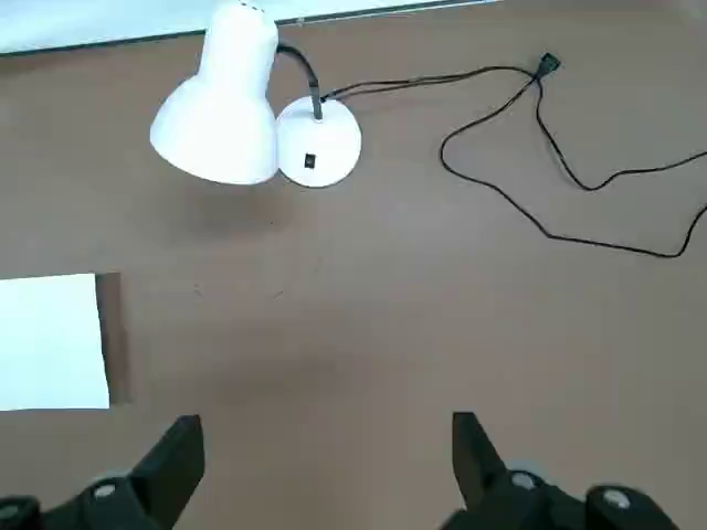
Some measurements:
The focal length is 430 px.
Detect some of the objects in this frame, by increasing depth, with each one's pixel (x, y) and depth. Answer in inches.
- white desk lamp: [219, 125], 13.7 in
- white paper: [51, 357], 26.8 in

